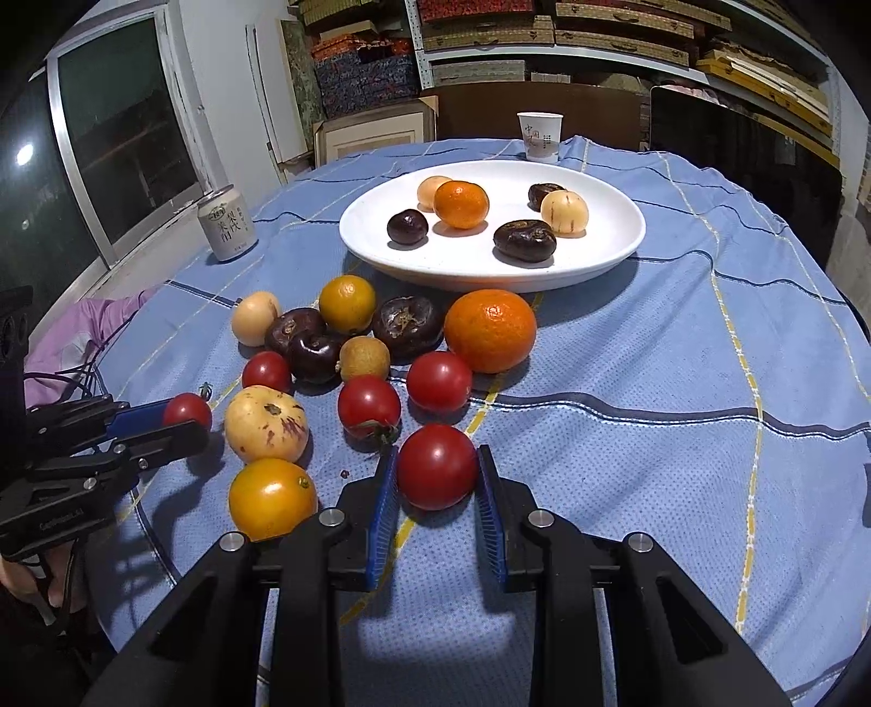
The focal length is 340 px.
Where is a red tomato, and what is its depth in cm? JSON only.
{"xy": [436, 465], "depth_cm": 11.0}
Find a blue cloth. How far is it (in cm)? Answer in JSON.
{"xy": [687, 398], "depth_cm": 14.0}
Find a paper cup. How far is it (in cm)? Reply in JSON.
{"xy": [539, 128], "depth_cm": 39.7}
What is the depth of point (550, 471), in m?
0.132
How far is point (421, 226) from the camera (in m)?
0.248
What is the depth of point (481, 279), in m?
0.175
